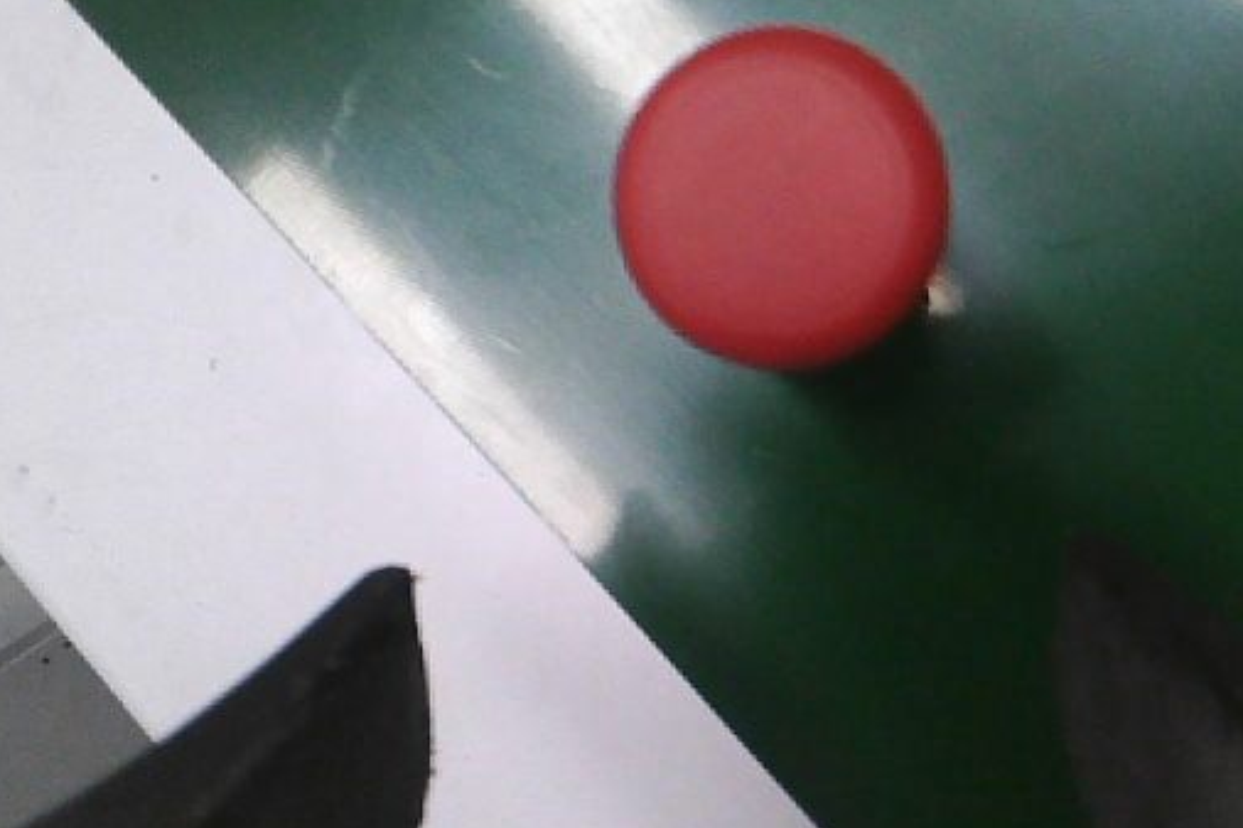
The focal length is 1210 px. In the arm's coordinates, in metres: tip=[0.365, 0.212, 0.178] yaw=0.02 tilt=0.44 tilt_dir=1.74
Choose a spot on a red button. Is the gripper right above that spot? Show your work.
Red button: at (782, 185)
Going straight down, the gripper lands at: (794, 543)
Gap right in the image ≈ 0.003 m
Gap up in the image ≈ 0.045 m
Image right, in the arm's axes = (cos(yaw), sin(yaw)) = (cos(0.02), sin(0.02)) = (1.000, 0.020)
Image up, in the arm's axes = (-sin(yaw), cos(yaw)) = (-0.020, 1.000)
Move = gap right × image right + gap up × image up = 0.003 × (1.000, 0.020) + 0.045 × (-0.020, 1.000) = (0.002, 0.045) m
New position = tip + move = (0.365, 0.212) + (0.002, 0.045) = (0.367, 0.257) m
Distance to move = √(0.002² + 0.045²) = 0.045 m
Lined up (within 0.02 m)? 0.045 ≥ 0.02, so no
